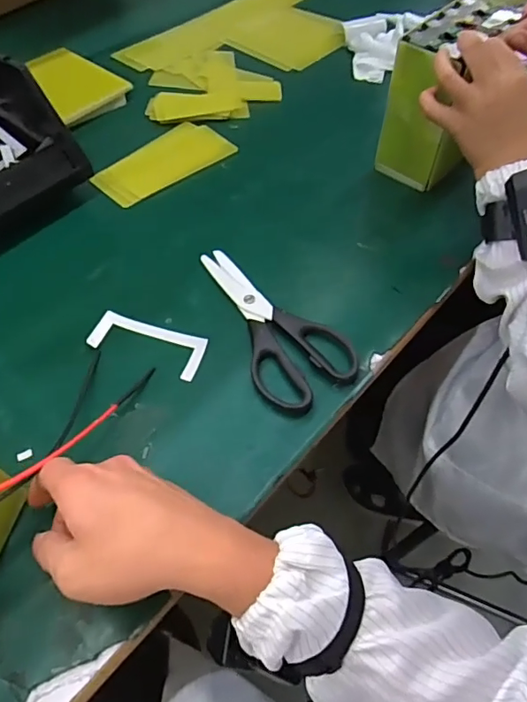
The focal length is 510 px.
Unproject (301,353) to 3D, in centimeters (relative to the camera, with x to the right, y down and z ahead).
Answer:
(3.2, 0.2, 42.6)

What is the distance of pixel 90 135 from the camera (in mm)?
600

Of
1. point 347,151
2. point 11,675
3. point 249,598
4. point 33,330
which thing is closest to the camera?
point 249,598

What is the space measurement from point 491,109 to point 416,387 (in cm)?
33.7

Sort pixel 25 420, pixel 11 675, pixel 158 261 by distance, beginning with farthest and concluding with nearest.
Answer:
1. pixel 158 261
2. pixel 25 420
3. pixel 11 675

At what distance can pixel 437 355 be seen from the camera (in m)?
0.614

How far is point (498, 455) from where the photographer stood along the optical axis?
560mm

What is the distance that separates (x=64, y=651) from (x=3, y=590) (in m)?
0.058

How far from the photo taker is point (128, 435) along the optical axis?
0.396 metres

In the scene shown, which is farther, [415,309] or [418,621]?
[415,309]

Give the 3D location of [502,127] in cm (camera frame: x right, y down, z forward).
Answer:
(20.1, -18.7, 41.6)

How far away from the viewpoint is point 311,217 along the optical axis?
51.8cm

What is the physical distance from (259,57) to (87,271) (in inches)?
17.31

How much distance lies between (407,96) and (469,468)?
0.410 metres

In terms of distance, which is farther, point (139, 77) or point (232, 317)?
point (139, 77)

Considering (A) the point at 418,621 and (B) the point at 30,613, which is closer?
(A) the point at 418,621

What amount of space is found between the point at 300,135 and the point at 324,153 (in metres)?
0.048

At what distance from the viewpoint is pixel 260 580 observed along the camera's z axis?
10.72 inches

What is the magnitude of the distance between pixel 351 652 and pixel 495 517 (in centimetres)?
40.8

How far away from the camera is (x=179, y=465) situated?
0.411 m

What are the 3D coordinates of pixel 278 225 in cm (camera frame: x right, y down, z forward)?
(1.5, -12.7, 51.4)

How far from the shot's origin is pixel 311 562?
0.283 metres

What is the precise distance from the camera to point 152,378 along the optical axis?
1.393ft
